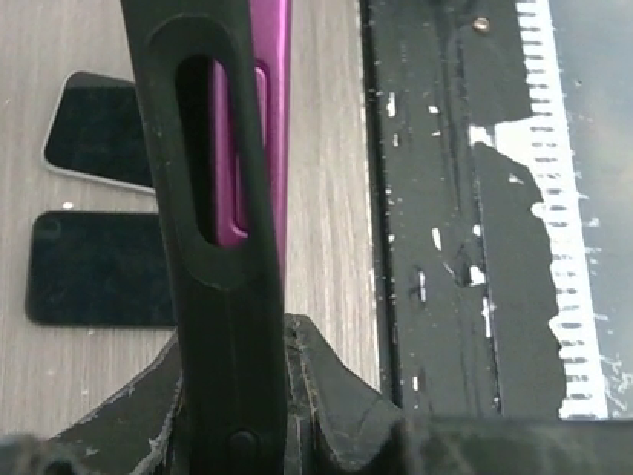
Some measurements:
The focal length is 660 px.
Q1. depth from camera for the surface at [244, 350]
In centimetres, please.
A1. 7.0

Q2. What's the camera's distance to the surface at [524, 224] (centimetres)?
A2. 43.9

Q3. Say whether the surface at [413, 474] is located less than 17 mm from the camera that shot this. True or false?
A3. False.

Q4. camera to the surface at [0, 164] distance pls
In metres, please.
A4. 0.403

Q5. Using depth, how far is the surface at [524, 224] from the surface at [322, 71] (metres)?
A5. 0.167

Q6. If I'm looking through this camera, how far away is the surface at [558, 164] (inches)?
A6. 17.9

